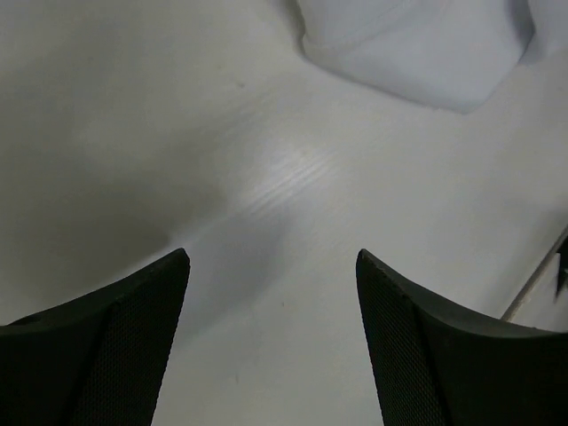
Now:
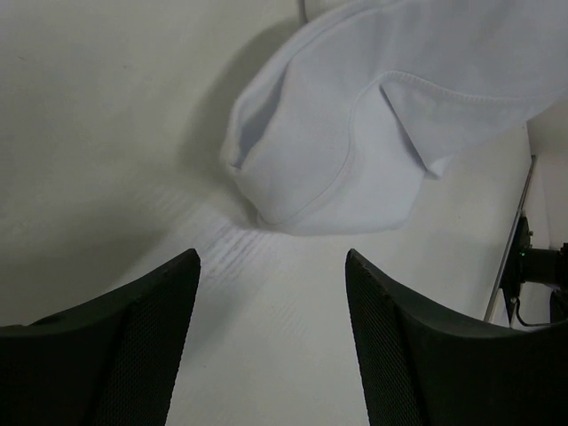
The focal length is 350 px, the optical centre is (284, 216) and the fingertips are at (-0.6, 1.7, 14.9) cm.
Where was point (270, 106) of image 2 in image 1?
out of view
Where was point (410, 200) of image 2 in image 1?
[493, 80]
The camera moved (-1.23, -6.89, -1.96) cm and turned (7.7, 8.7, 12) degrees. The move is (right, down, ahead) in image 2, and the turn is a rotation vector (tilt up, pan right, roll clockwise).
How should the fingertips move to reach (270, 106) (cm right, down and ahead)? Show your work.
Same point in image 1: out of view, so can't triangulate
Depth ≈ 18.1 cm
Right of the camera = (x - centre x) * depth / focal length = (270 - 284) * 18.1 / 350 = -0.7 cm
Down from the camera = (y - centre y) * depth / focal length = (106 - 216) * 18.1 / 350 = -5.7 cm
From the fingertips = (right, down, depth) - fingertips = (-0.7, -5.7, 18.1) - (-0.6, 1.7, 14.9) = (-0.1, -7.4, 3.2) cm
Between the fingers? no
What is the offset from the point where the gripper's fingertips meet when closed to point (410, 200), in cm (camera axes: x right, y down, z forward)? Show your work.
Same point in image 1: (493, 80)
Lens distortion: small
Corrected for the turn = (493, 80) rotated by (-7.7, -8.7, -12) degrees = (395, 108)
Disparity in y = 108 - 200 = -92 px
Pixels from centre = 108 - 216 = -108 px
Depth = (focal length * move down - pixels from centre * move ahead) / disparity = (350 * (-6.89) - (-108) * (-1.96)) / (-92) = (-2411.5 - 211.68) / (-92) = -2623.18 / (-92) = 28.5 cm
Right of the camera = (x - centre x) * depth / focal length = (410 - 284) * 28.5 / 350 = 10.3 cm
Down from the camera = (y - centre y) * depth / focal length = (200 - 216) * 28.5 / 350 = -1.3 cm
From the fingertips = (right, down, depth) - fingertips = (10.3, -1.3, 28.5) - (-0.6, 1.7, 14.9) = (10.9, -3.0, 13.6) cm
Between the fingers? no
